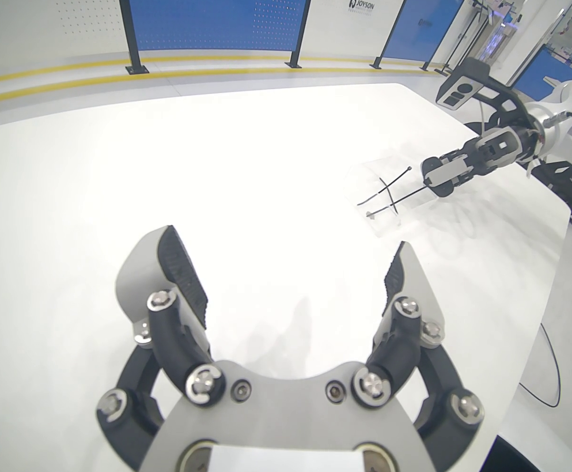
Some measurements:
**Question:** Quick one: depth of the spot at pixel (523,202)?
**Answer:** 42.6 cm

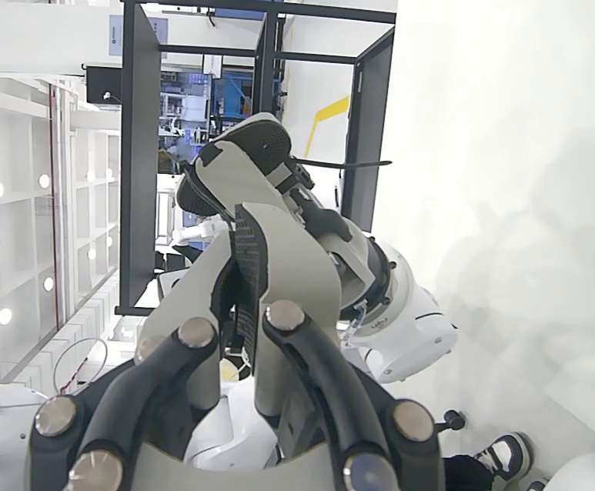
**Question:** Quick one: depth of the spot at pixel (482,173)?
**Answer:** 34.9 cm

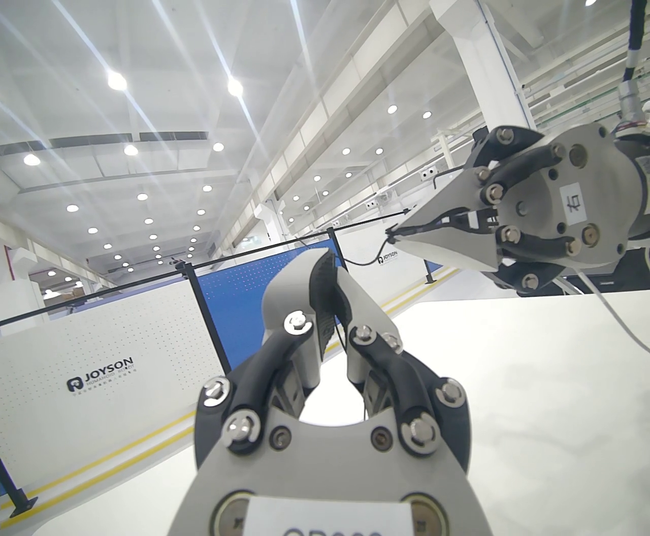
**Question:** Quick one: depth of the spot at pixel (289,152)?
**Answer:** 571.1 cm

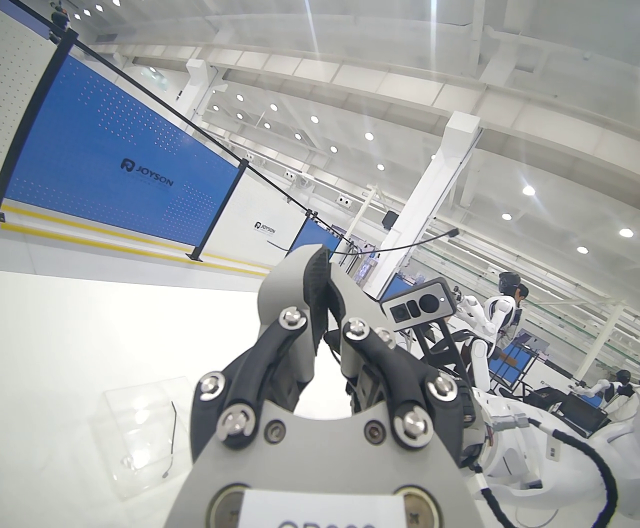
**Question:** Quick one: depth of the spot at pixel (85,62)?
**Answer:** 126.0 cm

